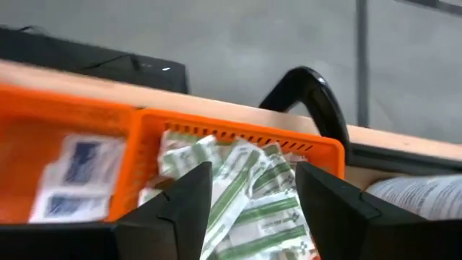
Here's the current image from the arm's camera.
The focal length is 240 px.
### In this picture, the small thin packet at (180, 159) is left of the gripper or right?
The small thin packet at (180, 159)? left.

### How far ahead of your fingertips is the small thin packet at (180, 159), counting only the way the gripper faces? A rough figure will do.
About 5cm.

